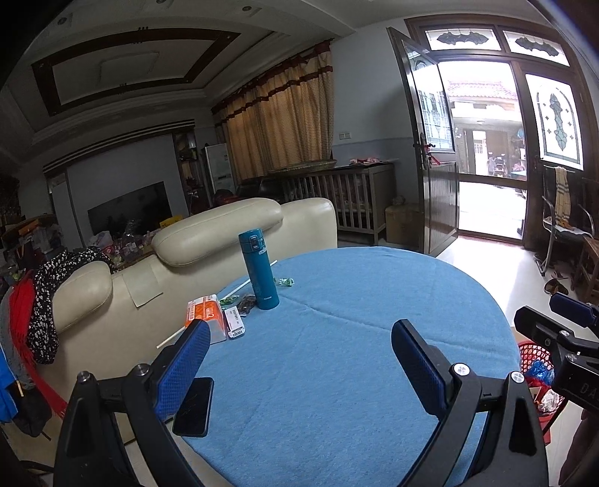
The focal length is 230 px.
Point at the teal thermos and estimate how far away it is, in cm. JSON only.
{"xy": [258, 275], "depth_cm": 59.5}
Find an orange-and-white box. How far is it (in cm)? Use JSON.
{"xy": [204, 312], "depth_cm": 52.0}
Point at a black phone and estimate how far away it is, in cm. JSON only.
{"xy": [194, 406], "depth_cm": 34.0}
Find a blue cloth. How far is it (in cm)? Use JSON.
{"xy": [337, 337], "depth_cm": 48.5}
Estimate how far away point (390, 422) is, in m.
0.271
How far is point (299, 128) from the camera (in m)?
3.001
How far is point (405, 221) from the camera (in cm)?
216.4
